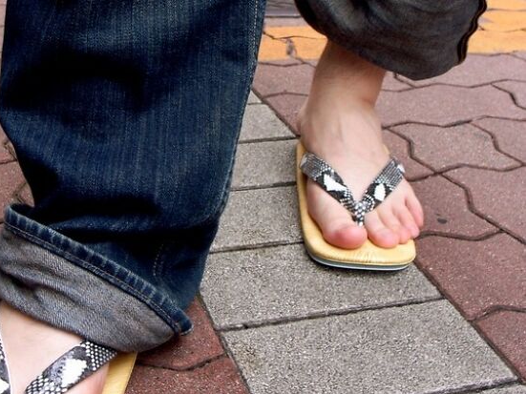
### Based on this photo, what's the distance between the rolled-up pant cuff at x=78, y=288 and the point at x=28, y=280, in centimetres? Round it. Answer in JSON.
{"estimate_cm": 3}

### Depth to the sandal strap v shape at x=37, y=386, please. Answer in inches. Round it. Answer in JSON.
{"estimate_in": 26}

